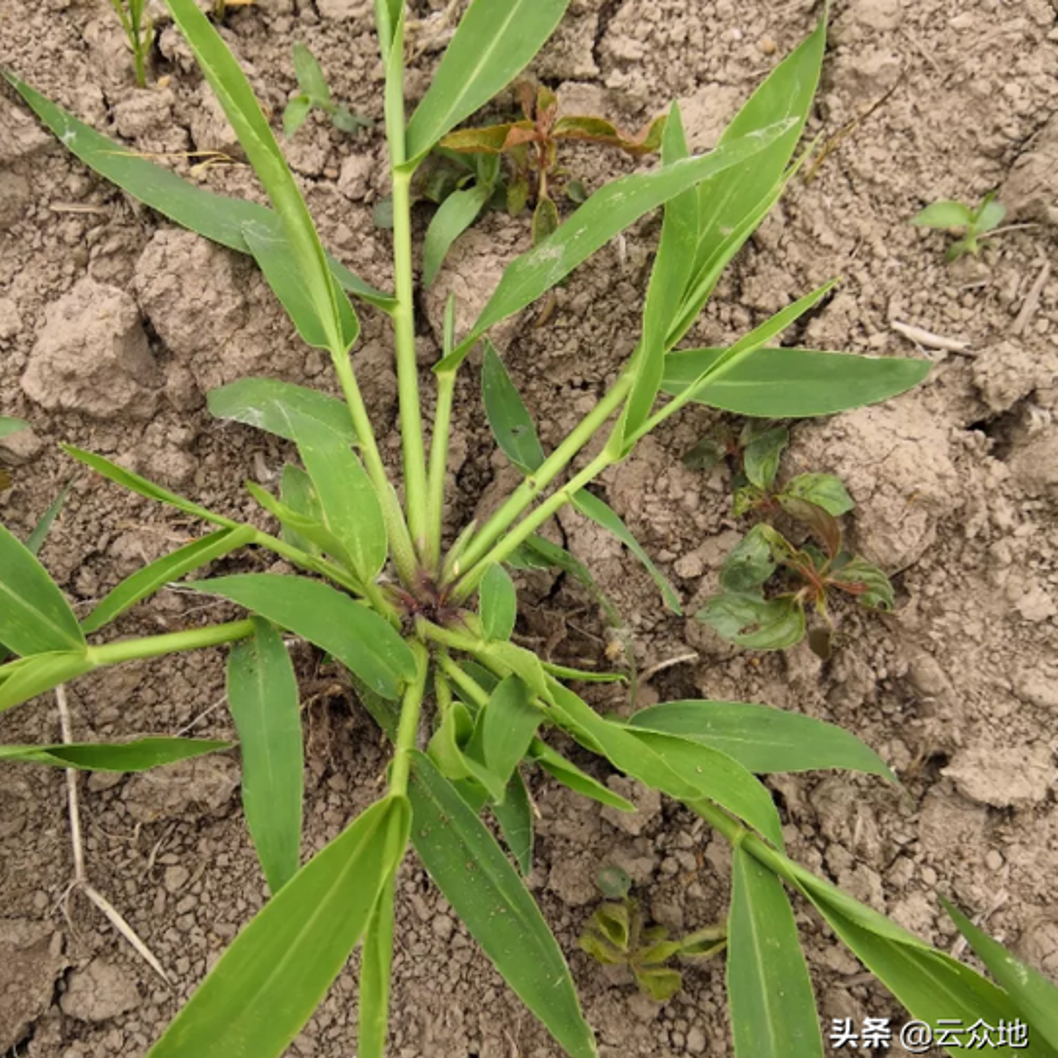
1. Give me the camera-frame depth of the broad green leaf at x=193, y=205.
That's 26.6 cm.
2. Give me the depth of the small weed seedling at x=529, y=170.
That's 27.5 cm.
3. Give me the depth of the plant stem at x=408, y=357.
That's 26.5 cm.
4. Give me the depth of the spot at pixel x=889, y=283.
That's 27.1 cm.
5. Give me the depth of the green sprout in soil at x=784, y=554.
That's 25.9 cm.
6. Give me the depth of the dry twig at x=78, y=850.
That's 26.4 cm.
